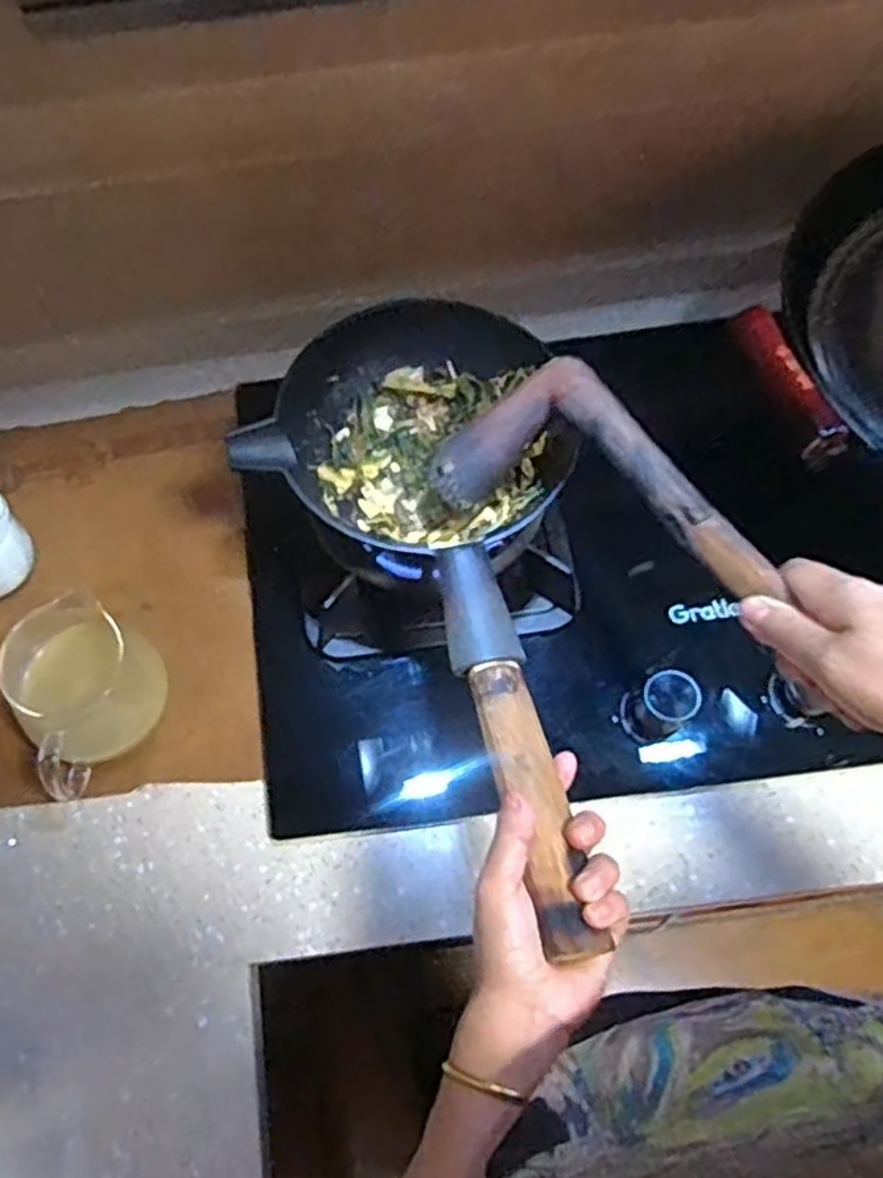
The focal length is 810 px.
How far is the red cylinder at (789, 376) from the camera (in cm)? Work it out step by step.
Opposite edges: (747, 309), (832, 456)
Actual size ~ 11.2 cm
Size in pixels = sqrt((832 - 747)**2 + (456 - 309)**2) = 170 px
Distance from the camera = focal length * actual size / size in pixels = 810 * 11.2 / 170 = 53.4 cm
